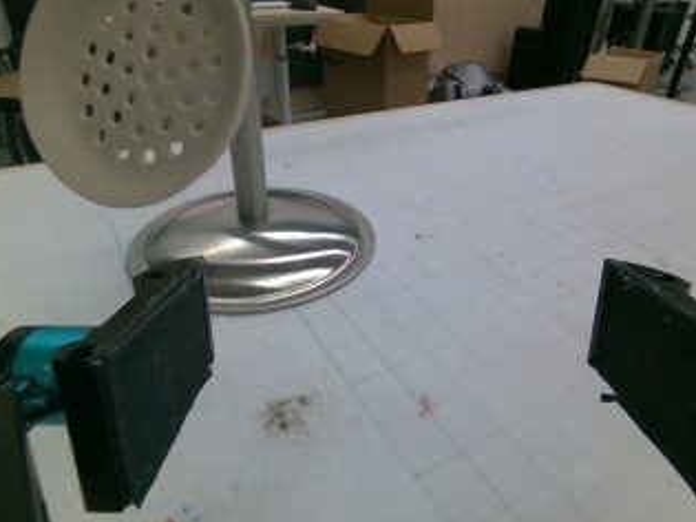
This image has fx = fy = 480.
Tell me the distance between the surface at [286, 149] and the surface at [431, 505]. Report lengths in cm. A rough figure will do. 35cm
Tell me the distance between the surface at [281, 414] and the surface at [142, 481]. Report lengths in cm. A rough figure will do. 12cm
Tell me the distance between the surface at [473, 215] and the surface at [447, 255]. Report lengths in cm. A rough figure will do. 6cm
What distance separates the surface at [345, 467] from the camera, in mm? 169mm
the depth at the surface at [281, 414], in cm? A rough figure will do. 19cm
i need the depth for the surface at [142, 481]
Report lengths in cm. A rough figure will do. 7cm
